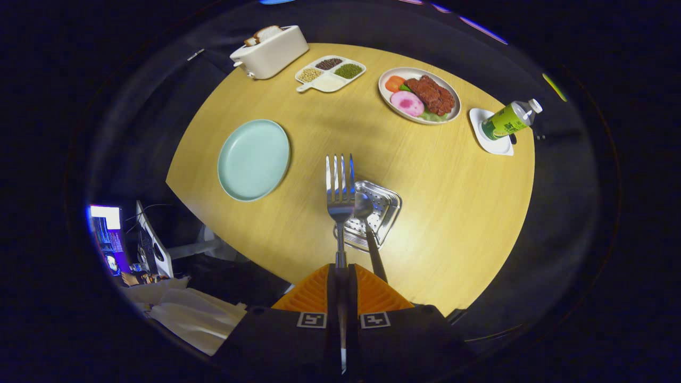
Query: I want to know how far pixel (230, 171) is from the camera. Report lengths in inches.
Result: It's roughly 14.1 in from the lens.
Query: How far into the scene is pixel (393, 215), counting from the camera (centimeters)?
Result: The depth is 32.0 cm.
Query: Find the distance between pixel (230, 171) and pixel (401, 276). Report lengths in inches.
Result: Roughly 19.1 in.
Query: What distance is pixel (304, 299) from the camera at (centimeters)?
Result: It's 8.3 cm away.
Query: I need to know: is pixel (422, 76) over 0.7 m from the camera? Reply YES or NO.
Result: NO
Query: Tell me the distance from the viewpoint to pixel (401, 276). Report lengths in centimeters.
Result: Roughly 32.2 cm.
